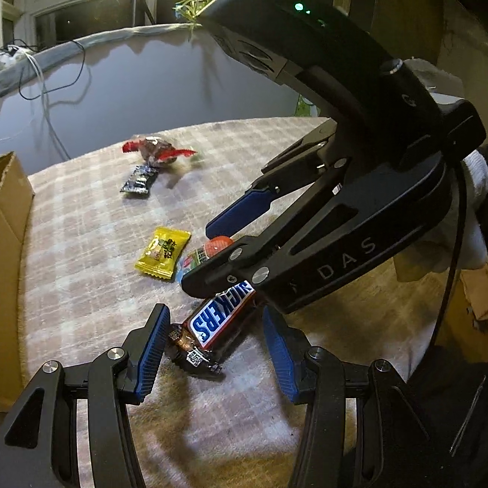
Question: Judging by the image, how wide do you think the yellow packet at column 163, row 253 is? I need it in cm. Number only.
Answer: 2.5

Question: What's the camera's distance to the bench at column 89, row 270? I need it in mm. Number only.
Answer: 161

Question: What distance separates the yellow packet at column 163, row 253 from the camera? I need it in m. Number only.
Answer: 0.166

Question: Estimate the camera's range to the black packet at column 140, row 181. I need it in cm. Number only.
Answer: 21.6

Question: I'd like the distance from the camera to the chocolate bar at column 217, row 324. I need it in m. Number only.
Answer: 0.124

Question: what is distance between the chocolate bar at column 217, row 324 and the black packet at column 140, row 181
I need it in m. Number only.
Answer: 0.163

